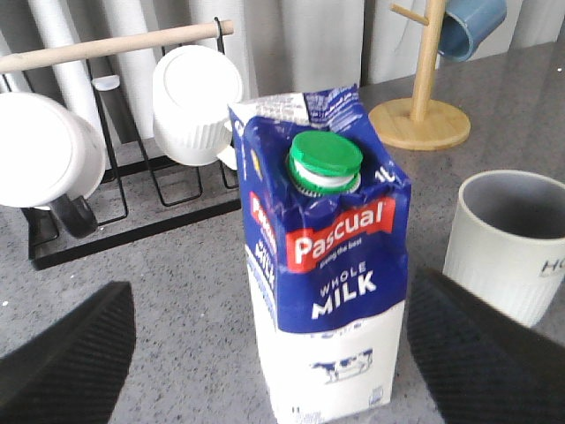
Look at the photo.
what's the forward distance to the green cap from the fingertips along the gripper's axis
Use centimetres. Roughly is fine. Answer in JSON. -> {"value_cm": 7}
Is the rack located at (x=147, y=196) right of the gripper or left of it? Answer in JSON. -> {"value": "left"}
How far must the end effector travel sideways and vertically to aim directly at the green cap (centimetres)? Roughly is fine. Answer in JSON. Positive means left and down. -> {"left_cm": -2, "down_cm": -2}
